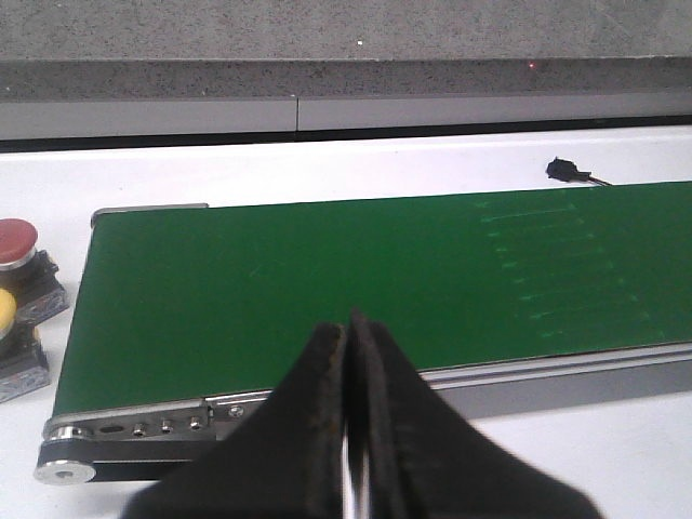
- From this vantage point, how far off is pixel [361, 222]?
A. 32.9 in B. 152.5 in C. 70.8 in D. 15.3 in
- D.
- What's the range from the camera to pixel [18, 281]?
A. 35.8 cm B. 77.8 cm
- A.
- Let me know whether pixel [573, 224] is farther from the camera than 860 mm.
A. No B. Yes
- A.
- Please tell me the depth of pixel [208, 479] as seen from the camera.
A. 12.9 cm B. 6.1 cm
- B.
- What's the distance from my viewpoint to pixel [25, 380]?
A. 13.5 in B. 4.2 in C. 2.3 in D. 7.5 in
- A.
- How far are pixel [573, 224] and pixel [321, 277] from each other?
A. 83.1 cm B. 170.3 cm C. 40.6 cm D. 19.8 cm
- D.
